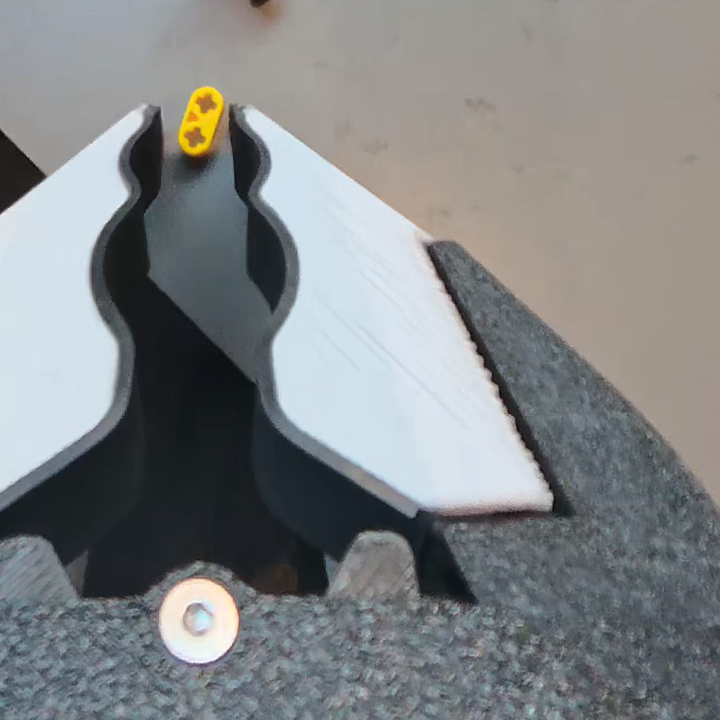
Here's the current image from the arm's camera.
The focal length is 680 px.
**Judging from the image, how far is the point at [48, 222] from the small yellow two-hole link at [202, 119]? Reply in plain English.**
As the crow flies, the point at [48, 222] to the small yellow two-hole link at [202, 119] is 2.3 in.

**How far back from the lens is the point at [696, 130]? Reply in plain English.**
The distance from the camera to the point at [696, 130] is 6.2 in.

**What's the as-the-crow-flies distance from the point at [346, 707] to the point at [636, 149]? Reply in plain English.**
From the point at [346, 707] to the point at [636, 149] it is 5.4 in.

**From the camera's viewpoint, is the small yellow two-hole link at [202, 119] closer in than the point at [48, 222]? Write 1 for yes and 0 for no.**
0

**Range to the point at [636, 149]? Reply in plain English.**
From where the picture was taken, the point at [636, 149] is about 6.1 in away.

